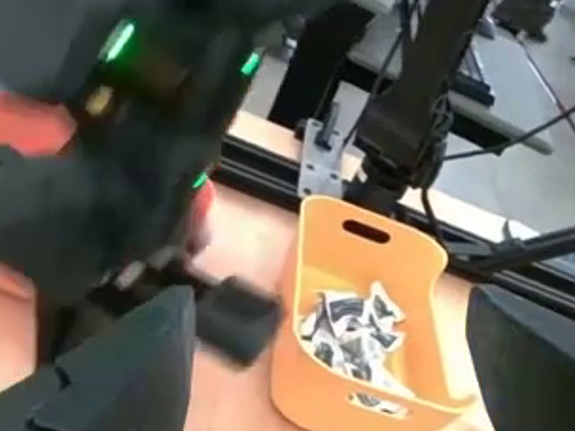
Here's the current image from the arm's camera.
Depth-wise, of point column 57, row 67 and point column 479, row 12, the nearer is point column 57, row 67.
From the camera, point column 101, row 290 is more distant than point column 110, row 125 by 5.1 cm.
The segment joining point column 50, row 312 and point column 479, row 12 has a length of 39.2 cm.
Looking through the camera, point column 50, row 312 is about 29.6 cm away.
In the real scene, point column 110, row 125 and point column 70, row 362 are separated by 16.6 cm, point to point.
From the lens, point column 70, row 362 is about 7.5 cm away.
